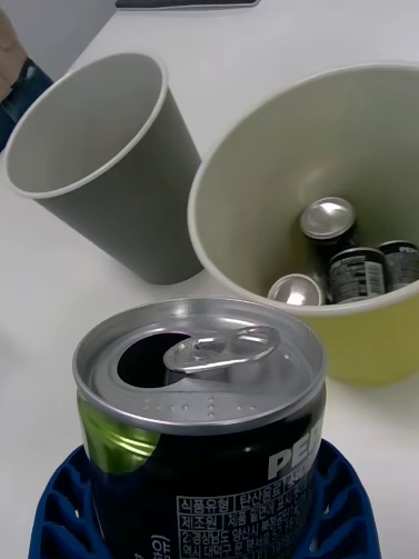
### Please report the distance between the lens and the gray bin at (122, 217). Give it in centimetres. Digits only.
46.2

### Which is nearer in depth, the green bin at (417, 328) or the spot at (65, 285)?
green bin at (417, 328)

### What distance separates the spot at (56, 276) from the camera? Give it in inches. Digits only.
27.8

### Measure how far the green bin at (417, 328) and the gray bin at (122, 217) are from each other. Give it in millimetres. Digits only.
302

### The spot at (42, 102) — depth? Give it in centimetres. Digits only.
52.6

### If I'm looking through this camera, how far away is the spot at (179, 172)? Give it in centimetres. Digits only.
47.4

